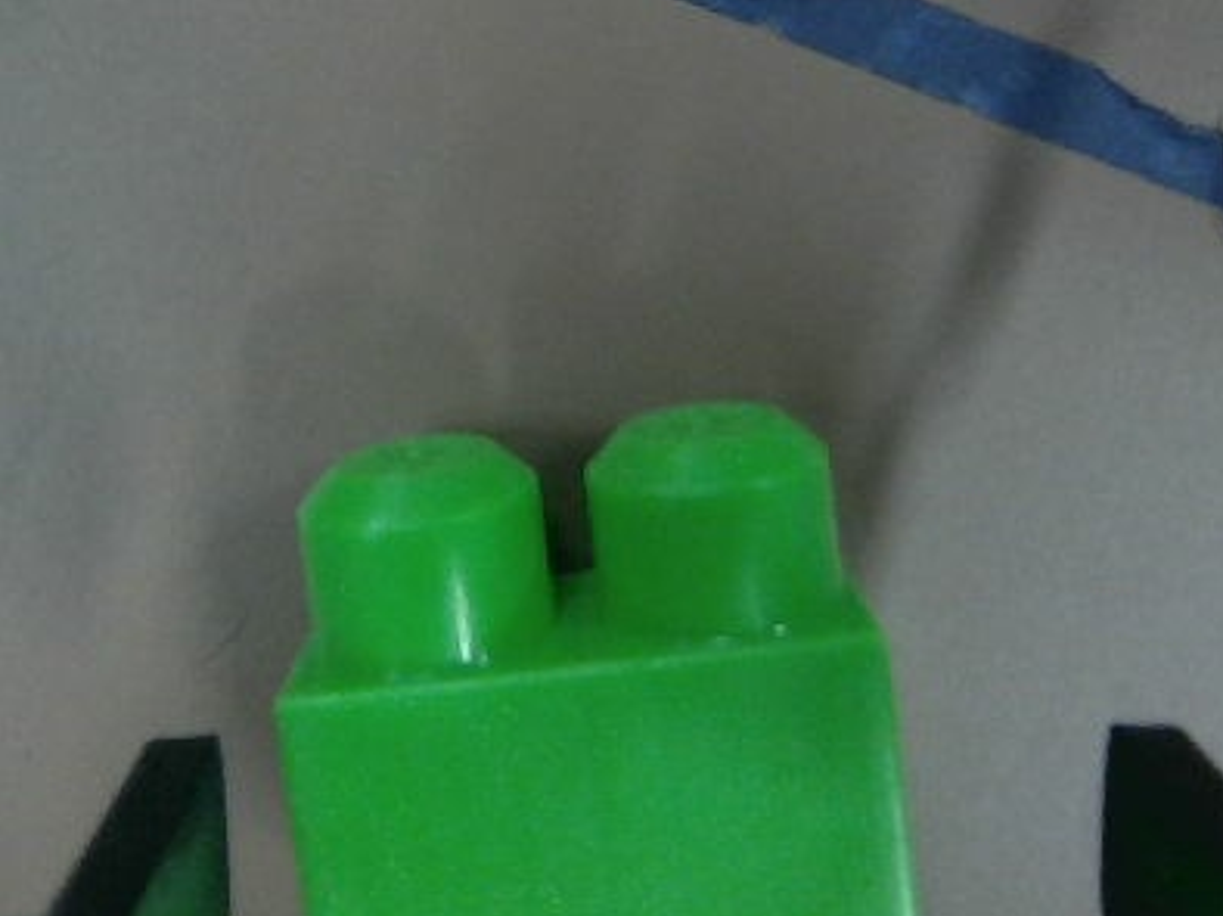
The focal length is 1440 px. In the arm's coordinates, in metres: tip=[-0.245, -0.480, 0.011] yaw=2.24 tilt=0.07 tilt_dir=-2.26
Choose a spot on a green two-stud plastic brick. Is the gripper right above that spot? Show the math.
Green two-stud plastic brick: pixel (616, 774)
Going straight down, the gripper lands at: (656, 768)
Error right in the picture ≈ -0.004 m
Error up in the picture ≈ 0.006 m
Picture right, in the arm's axes = (cos(yaw), sin(yaw)) = (cos(2.24), sin(2.24)) = (-0.620, 0.784)
Picture up, in the arm's axes = (-sin(yaw), cos(yaw)) = (-0.784, -0.620)
Move = error right × picture right + error up × picture up = -0.004 × (-0.620, 0.784) + 0.006 × (-0.784, -0.620) = (-0.002, -0.007) m
New position = tip + move = (-0.245, -0.480) + (-0.002, -0.007) = (-0.247, -0.487) m
Distance to move = √((-0.002)² + (-0.007)²) = 0.007 m
Lined up (within 0.02 m)? 0.007 < 0.02, so yes
